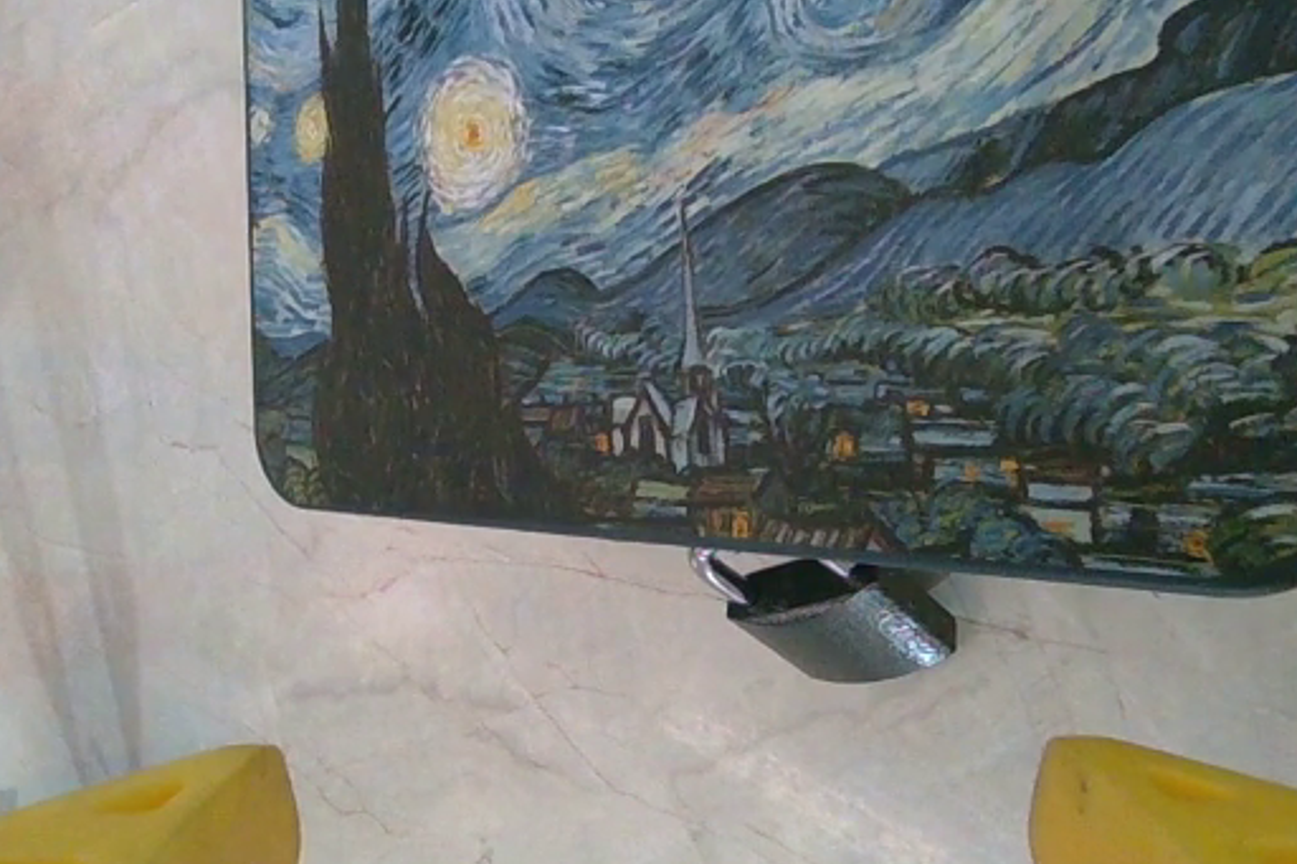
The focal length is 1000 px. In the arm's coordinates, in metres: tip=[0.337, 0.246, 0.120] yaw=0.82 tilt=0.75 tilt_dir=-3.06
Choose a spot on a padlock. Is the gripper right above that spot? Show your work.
Padlock: pixel (857, 624)
Where the gripper would land: (993, 617)
Gap right in the picture ≈ -0.017 m
Gap up in the picture ≈ 0.001 m
Picture right, in the arm's axes = (cos(yaw), sin(yaw)) = (cos(0.82), sin(0.82)) = (0.682, 0.731)
Picture up, in the arm's axes = (-sin(yaw), cos(yaw)) = (-0.731, 0.682)
Move = gap right × picture right + gap up × picture up = -0.017 × (0.682, 0.731) + 0.001 × (-0.731, 0.682) = (-0.012, -0.012) m
New position = tip + move = (0.337, 0.246) + (-0.012, -0.012) = (0.325, 0.234) m
Length of the move = √((-0.012)² + (-0.012)²) = 0.017 m
Lined up (within 0.02 m)? 0.017 < 0.02, so yes
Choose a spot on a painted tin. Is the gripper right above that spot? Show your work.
Painted tin: pixel (809, 163)
Where the gripper would land: (993, 617)
Gap right in the picture ≈ 0.002 m
Gap up in the picture ≈ 0.066 m
Picture right, in the arm's axes = (cos(yaw), sin(yaw)) = (cos(0.82), sin(0.82)) = (0.682, 0.731)
Picture up, in the arm's axes = (-sin(yaw), cos(yaw)) = (-0.731, 0.682)
Move = gap right × picture right + gap up × picture up = 0.002 × (0.682, 0.731) + 0.066 × (-0.731, 0.682) = (-0.047, 0.046) m
New position = tip + move = (0.337, 0.246) + (-0.047, 0.046) = (0.290, 0.292) m
Length of the move = √((-0.047)² + 0.046²) = 0.066 m
Lined up (within 0.02 m)? 0.066 ≥ 0.02, so no
